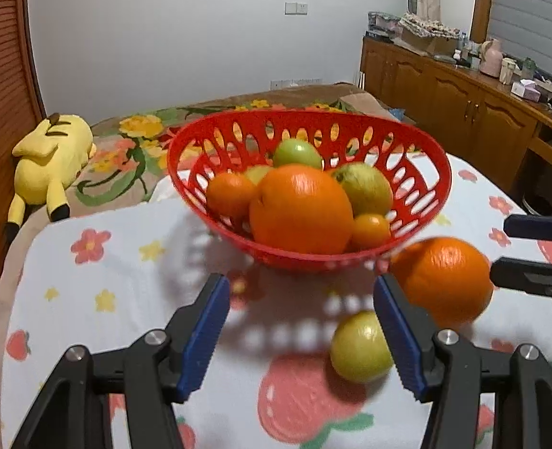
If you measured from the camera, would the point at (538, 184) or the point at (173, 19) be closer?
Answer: The point at (538, 184)
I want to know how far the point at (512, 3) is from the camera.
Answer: 95.7 centimeters
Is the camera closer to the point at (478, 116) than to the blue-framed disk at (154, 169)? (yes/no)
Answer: No blue-framed disk in view, so I can't say.
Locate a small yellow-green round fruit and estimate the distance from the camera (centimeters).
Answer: (359, 347), 17.1 centimeters
